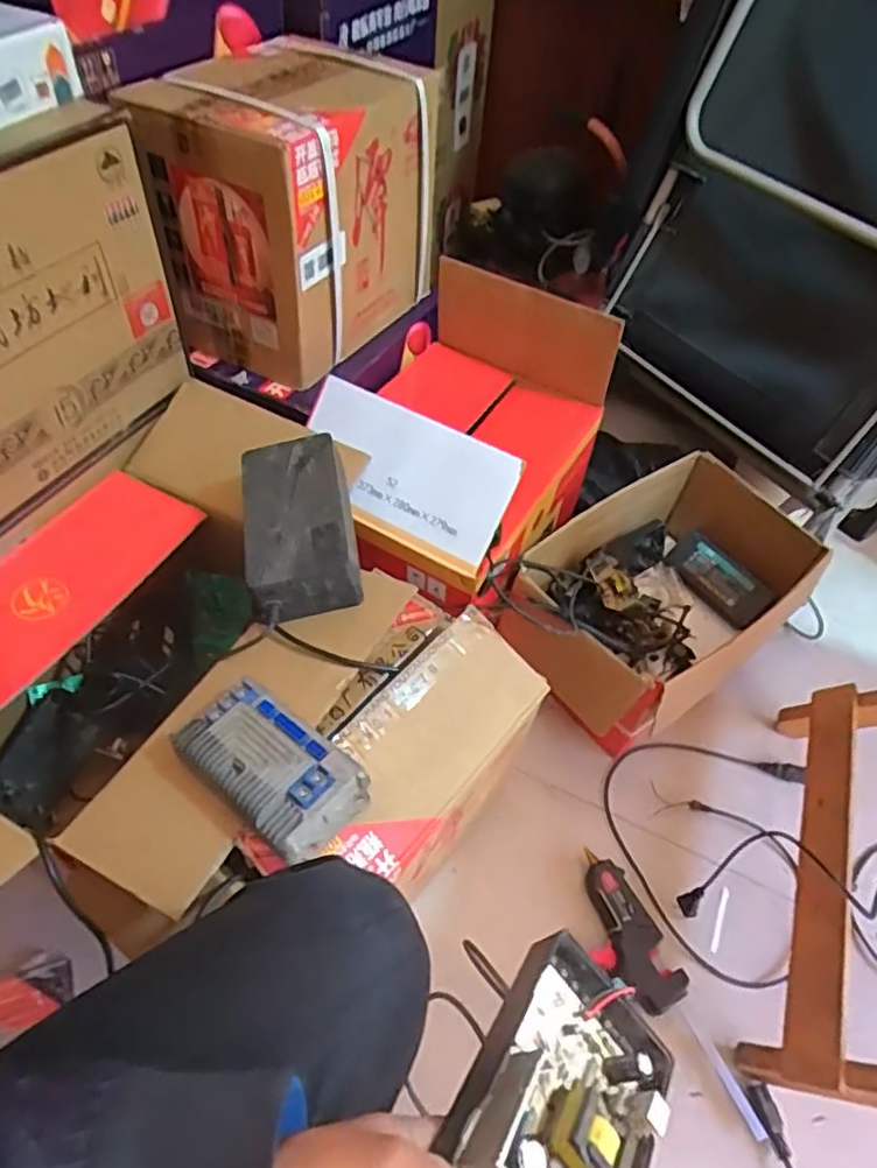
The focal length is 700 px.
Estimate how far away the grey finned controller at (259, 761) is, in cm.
58.8
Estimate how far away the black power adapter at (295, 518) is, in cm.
74.2
